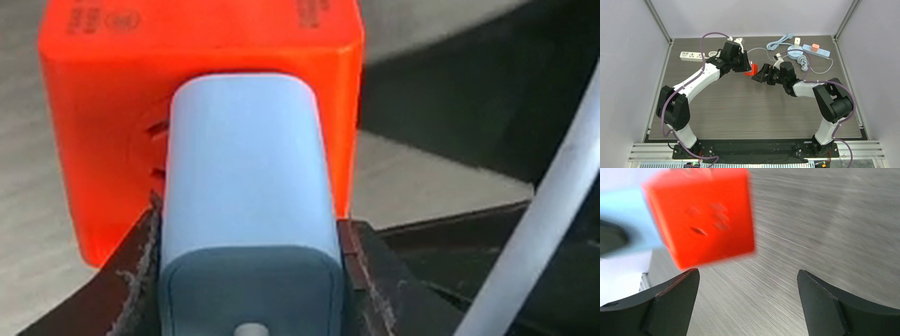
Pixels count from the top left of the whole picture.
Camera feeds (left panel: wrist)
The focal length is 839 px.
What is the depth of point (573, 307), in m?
0.177
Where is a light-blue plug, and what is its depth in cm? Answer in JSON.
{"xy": [252, 247], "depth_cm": 11.6}
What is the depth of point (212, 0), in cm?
15.7
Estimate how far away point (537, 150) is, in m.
0.269
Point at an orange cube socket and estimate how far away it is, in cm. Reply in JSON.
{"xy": [202, 45], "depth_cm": 14.7}
